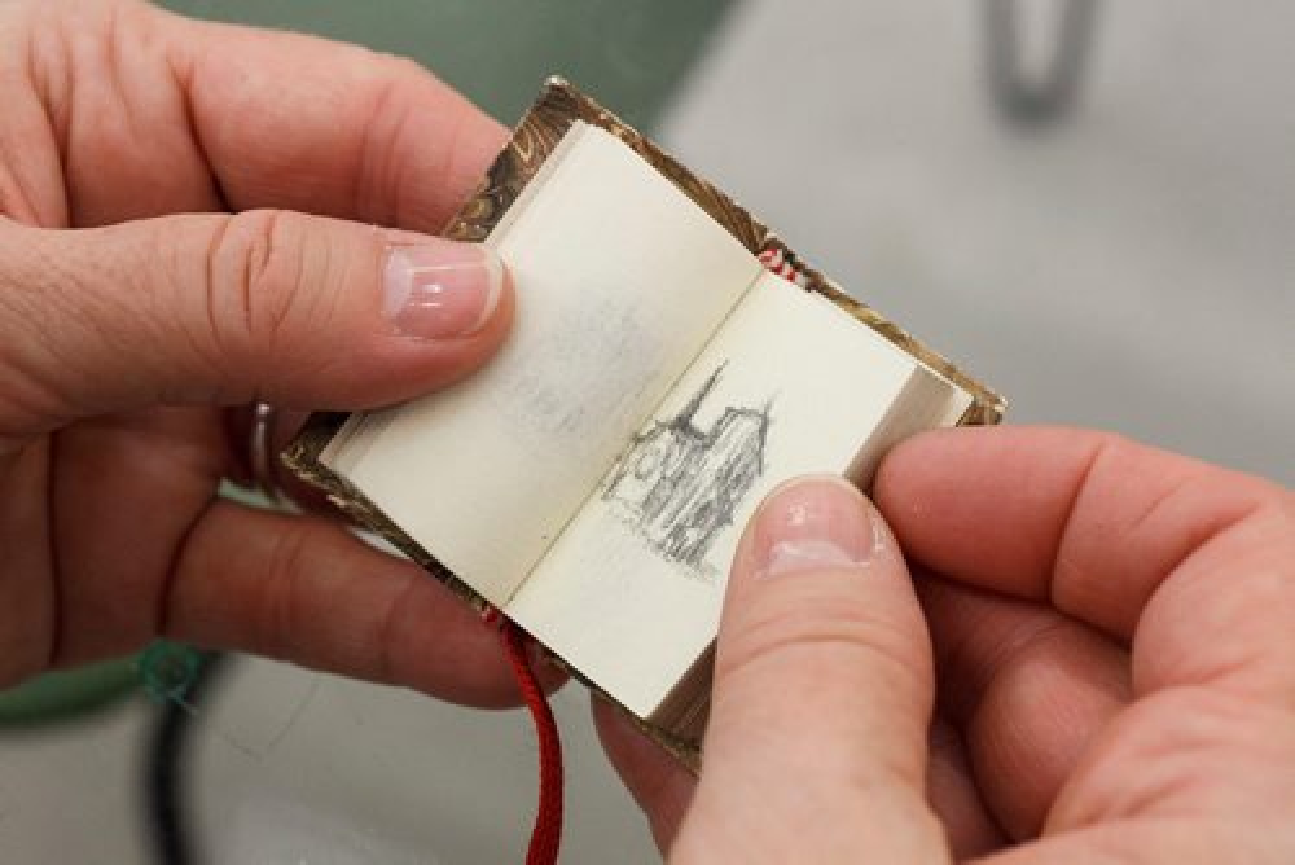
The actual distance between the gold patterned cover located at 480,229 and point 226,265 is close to 3cm.
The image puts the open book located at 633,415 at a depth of 25cm.
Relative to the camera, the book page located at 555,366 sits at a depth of 25cm.
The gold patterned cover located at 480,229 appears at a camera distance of 26cm.
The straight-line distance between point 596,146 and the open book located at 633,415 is 3cm.
